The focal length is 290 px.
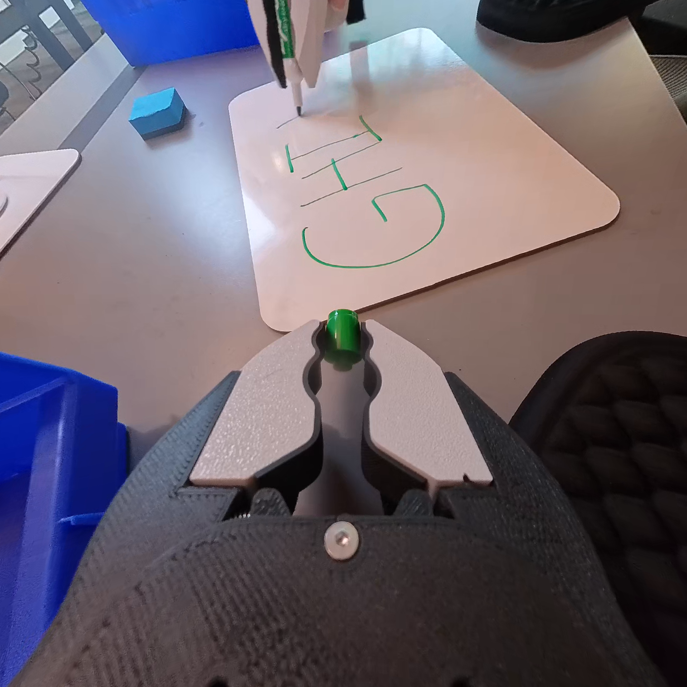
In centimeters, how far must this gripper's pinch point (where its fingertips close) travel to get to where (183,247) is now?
17.2

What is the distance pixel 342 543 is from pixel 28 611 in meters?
0.12

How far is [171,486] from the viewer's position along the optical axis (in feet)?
0.20

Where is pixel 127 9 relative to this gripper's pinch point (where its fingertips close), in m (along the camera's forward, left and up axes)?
(0.222, 0.273, 0.416)

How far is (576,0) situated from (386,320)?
1.101 feet

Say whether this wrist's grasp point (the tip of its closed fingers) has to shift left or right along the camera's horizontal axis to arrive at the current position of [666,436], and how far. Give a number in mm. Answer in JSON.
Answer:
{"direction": "right", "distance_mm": 121}

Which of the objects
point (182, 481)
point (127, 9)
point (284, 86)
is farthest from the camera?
point (127, 9)

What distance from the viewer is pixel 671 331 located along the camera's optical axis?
13.9cm

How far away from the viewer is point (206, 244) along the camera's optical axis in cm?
23.0

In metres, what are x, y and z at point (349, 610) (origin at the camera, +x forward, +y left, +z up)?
(0.042, -0.001, -0.039)

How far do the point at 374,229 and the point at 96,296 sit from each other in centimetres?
22.3

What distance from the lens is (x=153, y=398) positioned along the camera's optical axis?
17.8 cm

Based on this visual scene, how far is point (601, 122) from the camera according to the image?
0.676ft

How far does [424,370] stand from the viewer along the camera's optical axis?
0.10 metres

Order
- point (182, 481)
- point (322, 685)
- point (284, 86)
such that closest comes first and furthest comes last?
point (322, 685) < point (182, 481) < point (284, 86)

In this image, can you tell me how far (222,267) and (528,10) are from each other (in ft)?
1.16

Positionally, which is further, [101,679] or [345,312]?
[345,312]

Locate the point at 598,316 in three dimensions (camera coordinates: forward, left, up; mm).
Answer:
(149, -132, 14)

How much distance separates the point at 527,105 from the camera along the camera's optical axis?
0.747ft

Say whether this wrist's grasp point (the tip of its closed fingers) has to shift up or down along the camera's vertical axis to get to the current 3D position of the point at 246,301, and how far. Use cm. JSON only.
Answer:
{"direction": "up", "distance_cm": 2.0}

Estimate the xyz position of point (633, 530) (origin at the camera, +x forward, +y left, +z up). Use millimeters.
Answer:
(98, -98, -63)

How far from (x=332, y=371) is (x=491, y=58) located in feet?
1.08

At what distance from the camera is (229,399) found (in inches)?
3.30

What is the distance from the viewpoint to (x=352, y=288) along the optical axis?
0.18m

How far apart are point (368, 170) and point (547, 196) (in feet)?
0.42

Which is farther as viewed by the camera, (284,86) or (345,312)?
(284,86)
